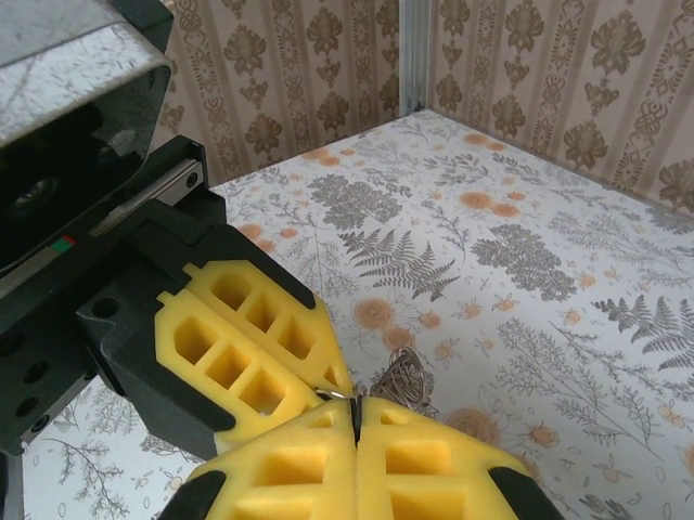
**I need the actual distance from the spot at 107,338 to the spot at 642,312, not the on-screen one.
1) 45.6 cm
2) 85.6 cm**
1

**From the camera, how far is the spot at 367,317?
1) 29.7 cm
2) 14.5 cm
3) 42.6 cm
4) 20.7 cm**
3

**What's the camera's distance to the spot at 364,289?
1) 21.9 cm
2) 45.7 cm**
2

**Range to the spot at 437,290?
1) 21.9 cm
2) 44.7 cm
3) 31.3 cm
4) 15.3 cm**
2

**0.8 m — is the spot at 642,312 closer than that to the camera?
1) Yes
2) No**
1

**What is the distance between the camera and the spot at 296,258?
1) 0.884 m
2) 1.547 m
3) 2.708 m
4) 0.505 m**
4

